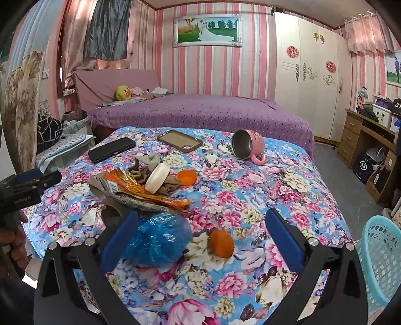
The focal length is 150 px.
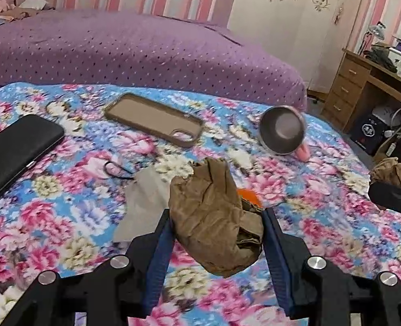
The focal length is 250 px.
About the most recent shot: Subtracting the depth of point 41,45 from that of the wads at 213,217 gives -65.0 cm.
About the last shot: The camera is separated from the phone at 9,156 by 22.4 cm.
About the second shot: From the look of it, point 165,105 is 39.5 cm from the camera.
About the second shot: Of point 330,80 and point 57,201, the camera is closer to point 57,201.
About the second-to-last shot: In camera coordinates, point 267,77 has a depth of 233.5 cm.
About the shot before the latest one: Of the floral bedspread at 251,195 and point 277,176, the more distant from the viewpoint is point 277,176.
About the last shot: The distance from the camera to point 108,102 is 38.1 cm.
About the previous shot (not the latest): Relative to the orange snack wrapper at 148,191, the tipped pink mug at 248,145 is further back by 12.4 cm.
